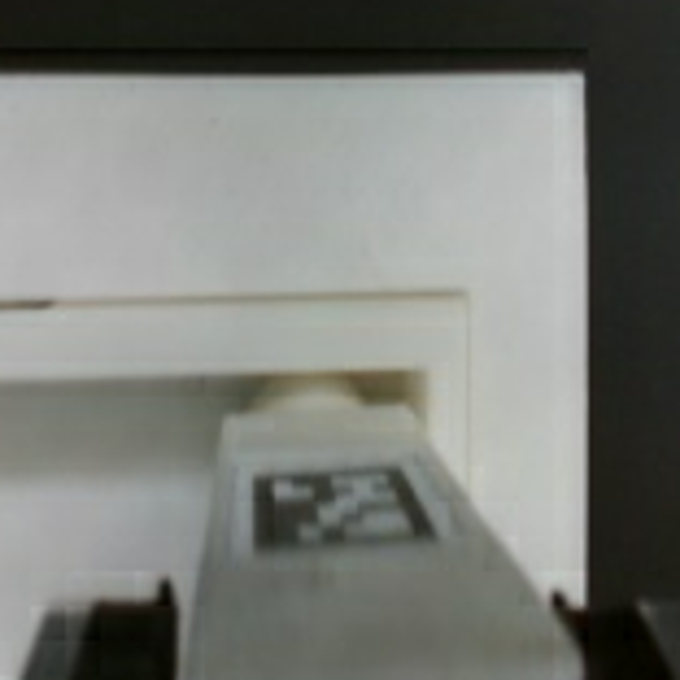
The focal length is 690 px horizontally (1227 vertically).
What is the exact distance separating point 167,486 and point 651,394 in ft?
0.334

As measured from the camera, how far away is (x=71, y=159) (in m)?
0.106

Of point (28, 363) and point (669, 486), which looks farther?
point (669, 486)

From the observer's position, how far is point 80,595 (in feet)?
0.447

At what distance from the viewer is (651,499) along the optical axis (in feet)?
0.497

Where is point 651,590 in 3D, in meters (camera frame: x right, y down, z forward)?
(0.067, 0.030, 0.153)

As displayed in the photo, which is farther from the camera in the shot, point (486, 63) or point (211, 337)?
point (486, 63)

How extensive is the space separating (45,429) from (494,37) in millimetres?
100

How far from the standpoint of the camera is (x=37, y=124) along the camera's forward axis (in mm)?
105

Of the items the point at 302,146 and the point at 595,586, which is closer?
the point at 302,146

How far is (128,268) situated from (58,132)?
16mm

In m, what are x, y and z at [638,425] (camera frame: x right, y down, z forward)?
(0.064, 0.010, 0.150)

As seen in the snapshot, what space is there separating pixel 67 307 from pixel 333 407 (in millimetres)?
44

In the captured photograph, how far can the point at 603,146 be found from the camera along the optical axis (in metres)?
0.145

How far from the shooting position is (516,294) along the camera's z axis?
11.6cm

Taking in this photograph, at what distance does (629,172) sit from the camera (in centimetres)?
14.6

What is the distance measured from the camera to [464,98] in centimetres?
11.3

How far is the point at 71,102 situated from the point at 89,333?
2.1 centimetres

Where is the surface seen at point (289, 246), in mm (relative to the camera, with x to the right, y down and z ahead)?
(-8, -9, 111)

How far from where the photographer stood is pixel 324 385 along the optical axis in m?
0.116

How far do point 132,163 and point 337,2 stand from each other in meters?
0.050
